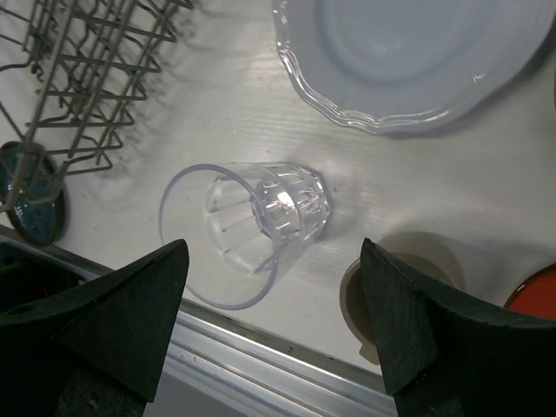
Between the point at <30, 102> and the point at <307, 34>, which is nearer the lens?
point at <307, 34>
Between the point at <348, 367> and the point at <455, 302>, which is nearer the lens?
point at <455, 302>
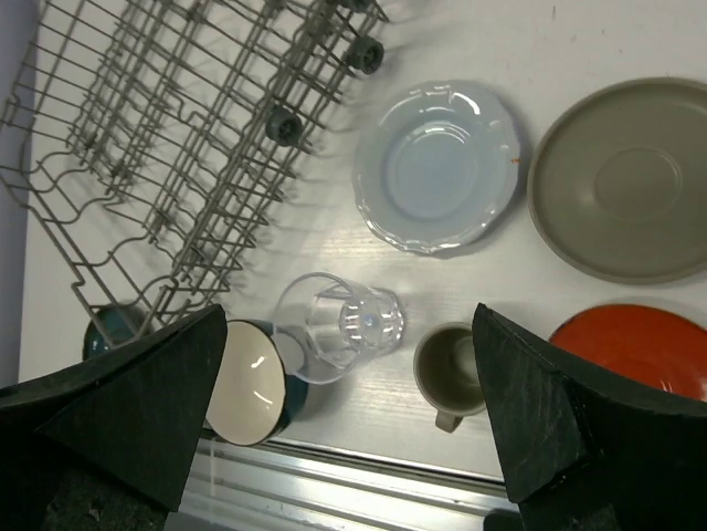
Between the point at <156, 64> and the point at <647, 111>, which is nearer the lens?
point at <647, 111>
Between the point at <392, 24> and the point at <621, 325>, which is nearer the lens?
point at <621, 325>
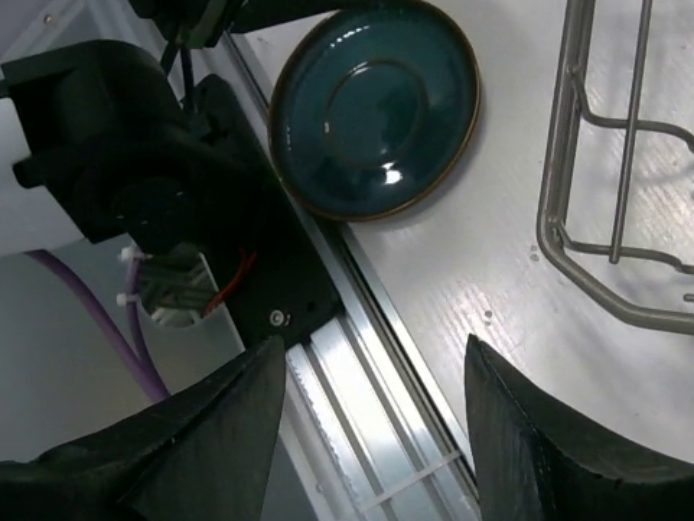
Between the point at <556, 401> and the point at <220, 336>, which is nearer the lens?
point at <556, 401>
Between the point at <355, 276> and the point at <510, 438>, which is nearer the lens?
point at <510, 438>
